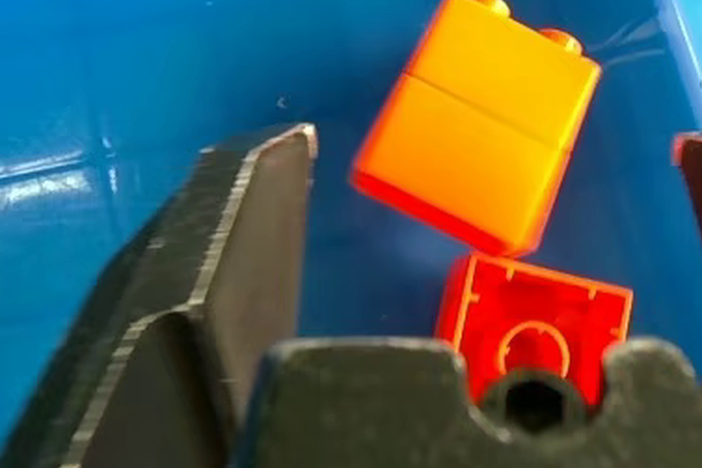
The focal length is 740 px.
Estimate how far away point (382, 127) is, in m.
0.130
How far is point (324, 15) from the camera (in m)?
0.168
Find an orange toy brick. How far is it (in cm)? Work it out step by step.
Position in the image: (473, 137)
Edge pixels: (435, 226), (532, 31)
Span in pixels = √((532 − 435)² + (226 − 31)²) = 218 px
True span ≈ 4.0 cm
Depth = focal length × true span ÷ span in pixels = 740 × 4.0 ÷ 218 = 13.6 cm
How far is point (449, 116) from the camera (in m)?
0.130
